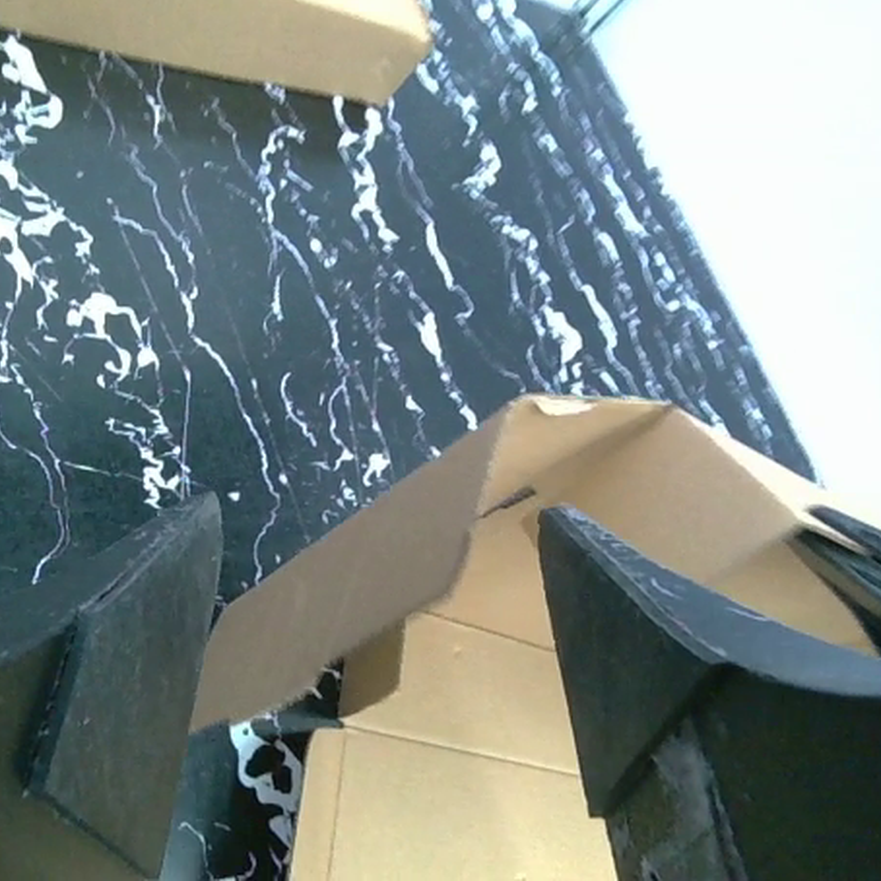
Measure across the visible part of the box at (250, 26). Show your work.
Physical size ≈ 24.1 cm
Edges: (2, 26), (427, 26)
Apparent size = 427 − 2 = 425 px
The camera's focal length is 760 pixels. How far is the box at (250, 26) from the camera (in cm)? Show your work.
Distance from the camera = focal length × physical size / apparent size = 760 × 24.1 / 425 = 43.1 cm
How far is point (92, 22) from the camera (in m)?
0.38
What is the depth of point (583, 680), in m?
0.11
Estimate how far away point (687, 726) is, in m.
0.08
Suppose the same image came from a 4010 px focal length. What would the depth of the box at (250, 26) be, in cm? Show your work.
Distance from the camera = focal length × physical size / apparent size = 4010 × 24.1 / 425 = 227.4 cm
